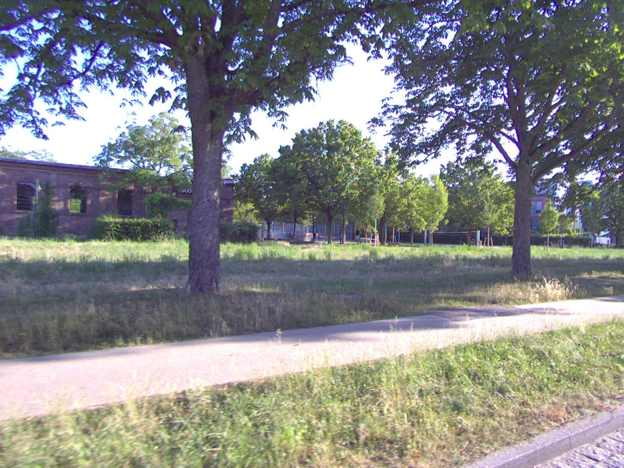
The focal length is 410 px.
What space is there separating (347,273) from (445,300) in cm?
337

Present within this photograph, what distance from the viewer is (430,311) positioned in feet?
24.6

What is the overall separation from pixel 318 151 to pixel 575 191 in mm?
20093

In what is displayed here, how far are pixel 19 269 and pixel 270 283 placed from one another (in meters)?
7.02

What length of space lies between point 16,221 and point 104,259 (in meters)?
31.4

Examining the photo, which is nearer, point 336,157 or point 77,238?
point 77,238

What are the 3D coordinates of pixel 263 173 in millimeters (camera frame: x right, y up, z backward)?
(-5701, 6784, -47340)

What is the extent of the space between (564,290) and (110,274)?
11.5m

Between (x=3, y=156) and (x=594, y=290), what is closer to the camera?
(x=594, y=290)

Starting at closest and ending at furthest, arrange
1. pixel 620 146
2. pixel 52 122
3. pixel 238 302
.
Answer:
pixel 238 302
pixel 52 122
pixel 620 146

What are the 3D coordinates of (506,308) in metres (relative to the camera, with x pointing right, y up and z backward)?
(3.84, -1.42, -8.15)

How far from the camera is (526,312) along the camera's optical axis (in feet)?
25.5

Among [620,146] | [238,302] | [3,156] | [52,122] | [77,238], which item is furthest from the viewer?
[3,156]

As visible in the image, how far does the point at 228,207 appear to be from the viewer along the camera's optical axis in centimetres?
4744

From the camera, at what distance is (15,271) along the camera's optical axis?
935 cm

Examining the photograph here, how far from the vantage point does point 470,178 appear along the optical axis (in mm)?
50591

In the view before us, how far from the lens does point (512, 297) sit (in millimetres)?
9299

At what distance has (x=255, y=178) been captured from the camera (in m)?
49.4

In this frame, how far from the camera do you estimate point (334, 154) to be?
35.9m

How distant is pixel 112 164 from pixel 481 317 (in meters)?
41.5

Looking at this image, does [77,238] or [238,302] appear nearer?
[238,302]

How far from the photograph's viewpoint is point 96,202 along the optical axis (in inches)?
1572

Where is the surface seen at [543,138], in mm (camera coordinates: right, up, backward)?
(6707, 2658, -12042)
